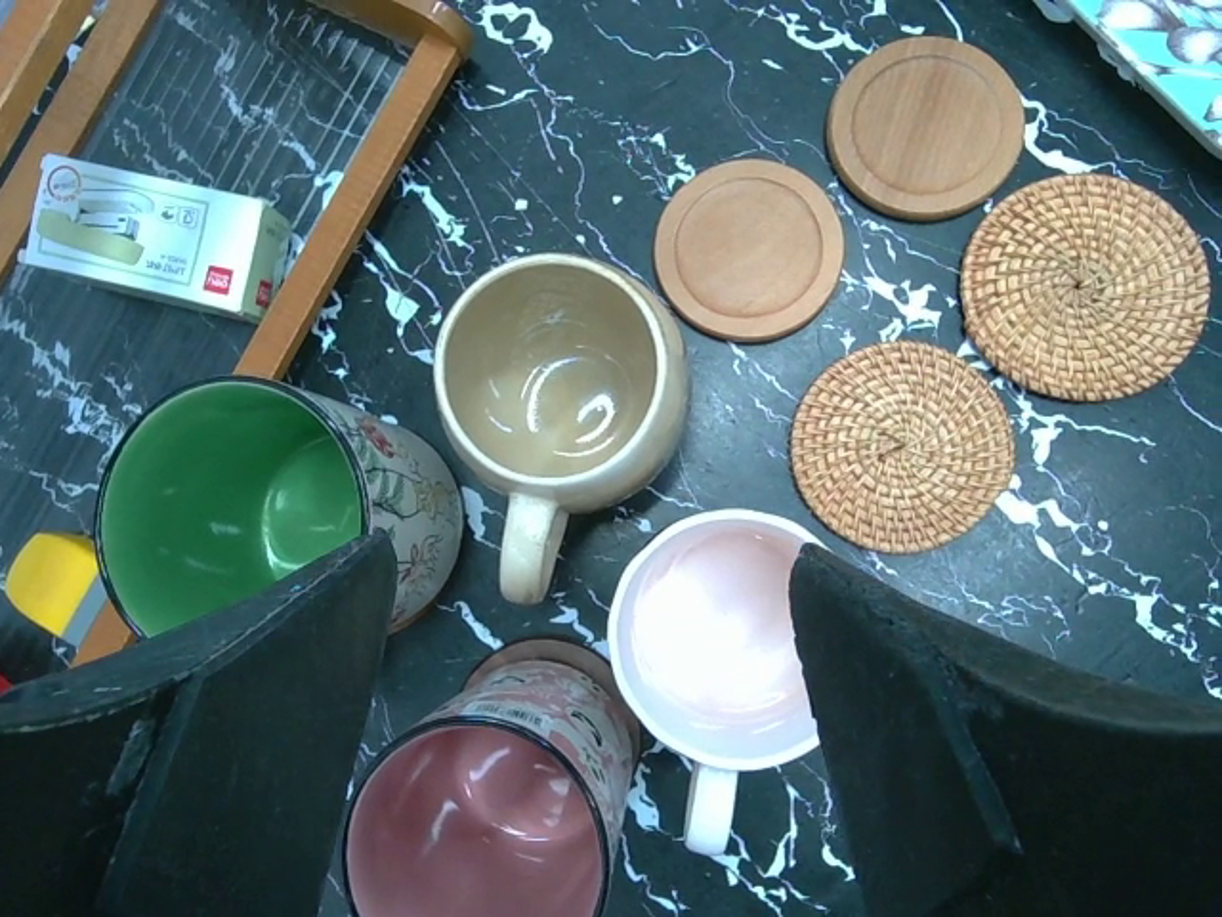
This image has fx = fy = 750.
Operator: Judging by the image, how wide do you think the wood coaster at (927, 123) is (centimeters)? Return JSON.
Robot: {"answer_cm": 9}
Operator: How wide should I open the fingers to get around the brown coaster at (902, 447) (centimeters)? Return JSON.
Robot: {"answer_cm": 10}
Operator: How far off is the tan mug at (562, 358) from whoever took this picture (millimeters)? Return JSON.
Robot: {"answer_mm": 349}
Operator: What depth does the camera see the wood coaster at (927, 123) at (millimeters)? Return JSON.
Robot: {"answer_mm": 352}
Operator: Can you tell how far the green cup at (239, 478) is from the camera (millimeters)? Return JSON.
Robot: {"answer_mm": 326}
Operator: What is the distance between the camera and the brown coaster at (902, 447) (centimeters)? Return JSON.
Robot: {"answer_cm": 34}
